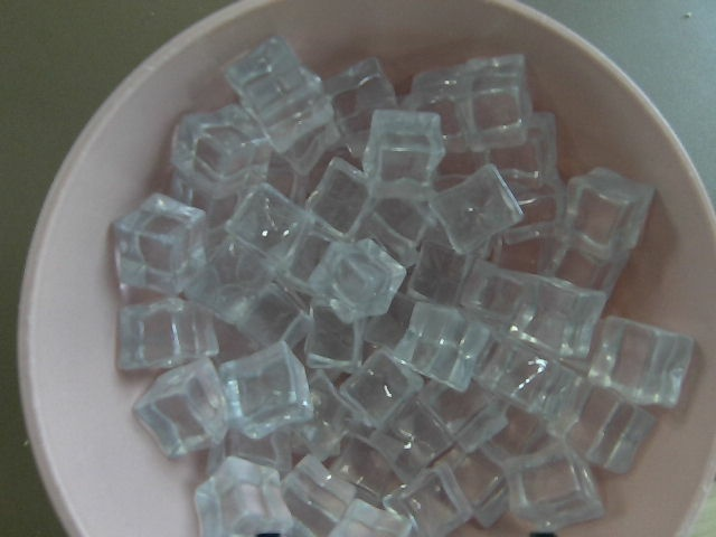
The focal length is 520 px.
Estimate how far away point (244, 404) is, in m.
0.175
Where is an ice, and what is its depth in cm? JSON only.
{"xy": [182, 407], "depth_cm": 16.7}
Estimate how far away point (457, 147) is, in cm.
17.8
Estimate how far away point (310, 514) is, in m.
0.179
